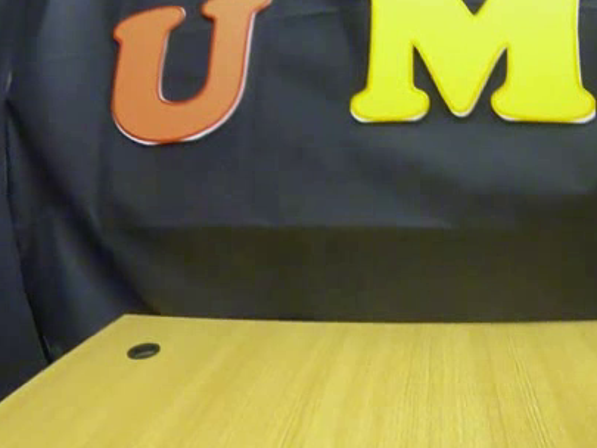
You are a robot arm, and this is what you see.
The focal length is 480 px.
the point at <158, 351> depth value: 65 cm
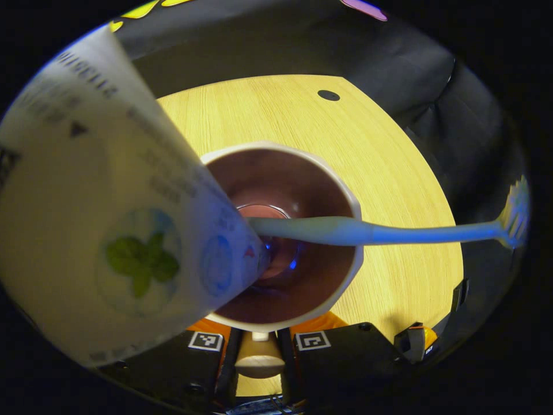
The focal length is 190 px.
the point at <382, 189> depth value: 27 cm
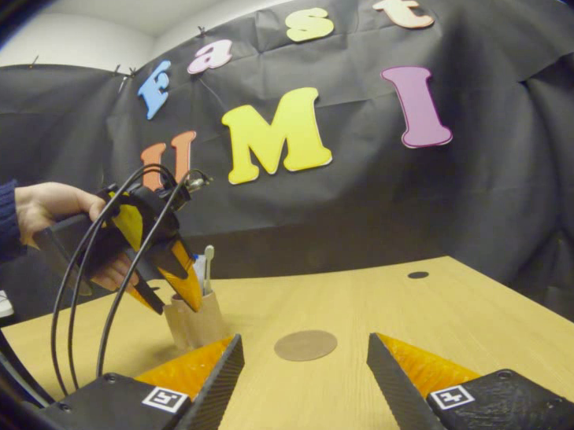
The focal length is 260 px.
the point at <364, 399> depth value: 18 cm
